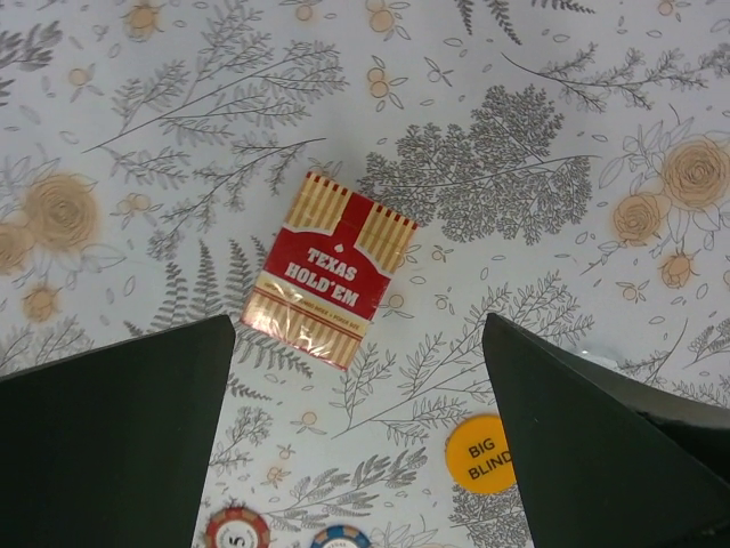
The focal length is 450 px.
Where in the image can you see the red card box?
[333, 270]

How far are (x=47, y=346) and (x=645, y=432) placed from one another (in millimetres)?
305

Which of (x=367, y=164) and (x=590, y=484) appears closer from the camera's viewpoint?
(x=590, y=484)

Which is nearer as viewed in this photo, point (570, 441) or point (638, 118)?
point (570, 441)

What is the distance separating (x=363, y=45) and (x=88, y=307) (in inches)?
8.67

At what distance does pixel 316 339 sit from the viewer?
0.24 m

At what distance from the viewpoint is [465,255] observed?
0.849 ft

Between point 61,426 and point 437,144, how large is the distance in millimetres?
225

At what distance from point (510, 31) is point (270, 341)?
222 mm

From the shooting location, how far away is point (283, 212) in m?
0.26

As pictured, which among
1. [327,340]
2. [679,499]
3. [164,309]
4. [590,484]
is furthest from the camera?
[164,309]

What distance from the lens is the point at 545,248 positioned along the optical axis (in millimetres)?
258

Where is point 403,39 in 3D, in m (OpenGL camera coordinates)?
(0.022, 0.131, -0.246)

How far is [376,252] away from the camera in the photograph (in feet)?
0.78

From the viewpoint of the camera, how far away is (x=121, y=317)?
264 millimetres

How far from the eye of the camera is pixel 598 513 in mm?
83

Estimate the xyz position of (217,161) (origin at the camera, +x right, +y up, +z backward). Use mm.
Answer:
(-83, 65, -254)

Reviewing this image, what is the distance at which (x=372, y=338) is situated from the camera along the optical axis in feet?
0.87
